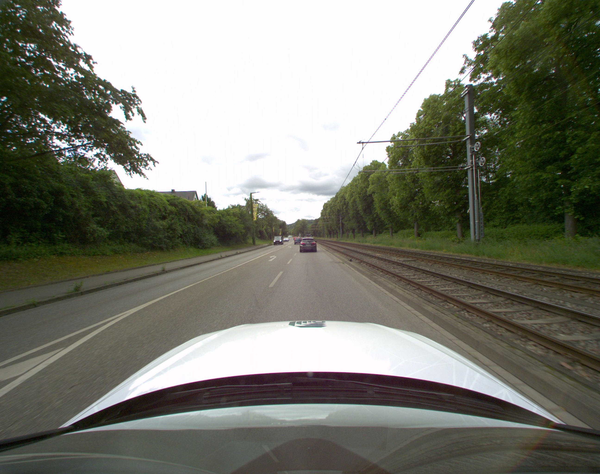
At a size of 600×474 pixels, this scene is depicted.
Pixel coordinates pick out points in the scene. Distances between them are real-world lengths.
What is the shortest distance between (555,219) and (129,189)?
29.4m

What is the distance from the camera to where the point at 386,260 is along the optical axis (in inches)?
549

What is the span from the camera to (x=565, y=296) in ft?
17.2

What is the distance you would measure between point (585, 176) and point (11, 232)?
88.0 feet

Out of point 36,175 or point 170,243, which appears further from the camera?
point 170,243

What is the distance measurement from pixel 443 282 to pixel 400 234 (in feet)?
85.4

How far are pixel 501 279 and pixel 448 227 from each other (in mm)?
17771

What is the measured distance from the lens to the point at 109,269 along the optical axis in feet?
39.5

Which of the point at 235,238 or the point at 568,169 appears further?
the point at 235,238

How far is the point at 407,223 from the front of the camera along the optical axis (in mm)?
32653

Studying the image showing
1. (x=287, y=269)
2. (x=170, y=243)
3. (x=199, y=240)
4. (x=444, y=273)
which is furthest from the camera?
(x=199, y=240)

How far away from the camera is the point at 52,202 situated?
11.8m

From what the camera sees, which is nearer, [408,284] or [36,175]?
[408,284]

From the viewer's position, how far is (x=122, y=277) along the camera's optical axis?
32.5ft

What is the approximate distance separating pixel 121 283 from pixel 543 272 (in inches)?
629

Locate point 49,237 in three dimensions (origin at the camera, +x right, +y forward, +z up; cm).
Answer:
(-1368, 1208, -8)

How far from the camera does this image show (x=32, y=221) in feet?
37.1

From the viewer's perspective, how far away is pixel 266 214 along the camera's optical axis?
72.7 metres

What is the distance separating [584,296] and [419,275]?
13.7ft

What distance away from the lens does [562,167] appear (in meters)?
11.2

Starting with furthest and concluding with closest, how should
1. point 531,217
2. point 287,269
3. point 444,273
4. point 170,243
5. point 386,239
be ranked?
1. point 386,239
2. point 170,243
3. point 531,217
4. point 287,269
5. point 444,273

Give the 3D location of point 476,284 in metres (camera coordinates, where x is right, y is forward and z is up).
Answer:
(5.00, 6.53, -1.39)

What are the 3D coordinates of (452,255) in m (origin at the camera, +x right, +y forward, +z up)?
(9.49, 14.37, -1.24)
